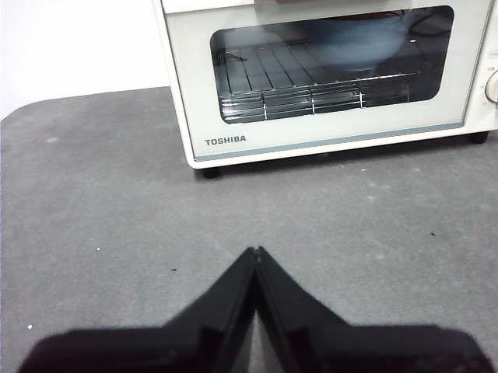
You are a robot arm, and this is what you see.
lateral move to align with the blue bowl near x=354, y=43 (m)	right by 0.090
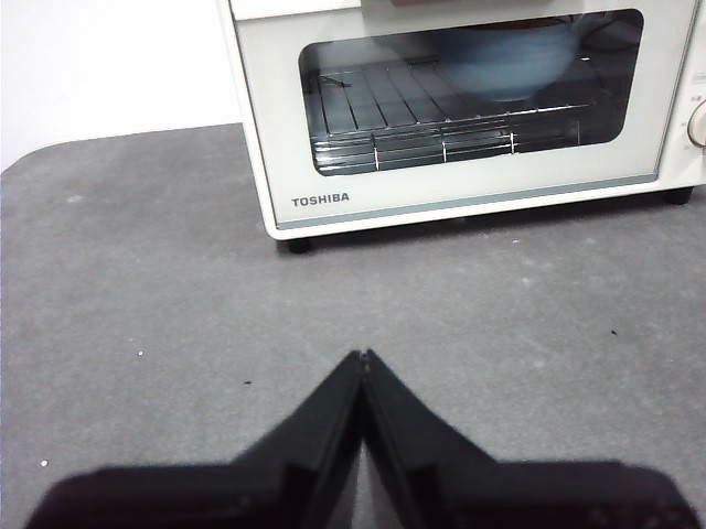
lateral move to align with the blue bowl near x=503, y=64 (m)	right by 0.091
